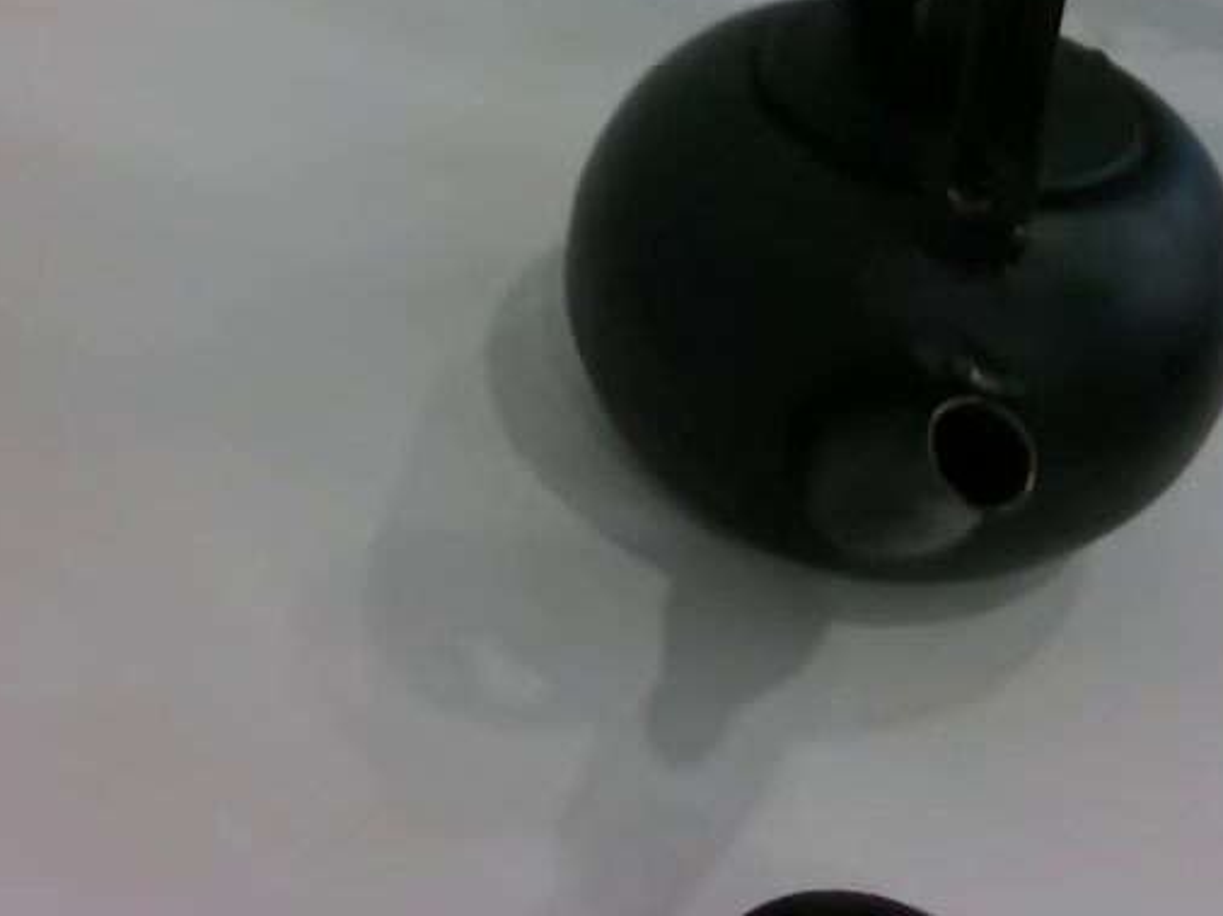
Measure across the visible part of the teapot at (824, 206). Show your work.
Physical size ≈ 12.0 cm
Opposite edges: (563, 290), (1162, 99)
Apparent size = √((1162 − 563)² + (290 − 99)²) = 629 px
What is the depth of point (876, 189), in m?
0.249
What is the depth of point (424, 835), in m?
0.243
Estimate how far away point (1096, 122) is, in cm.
26.8
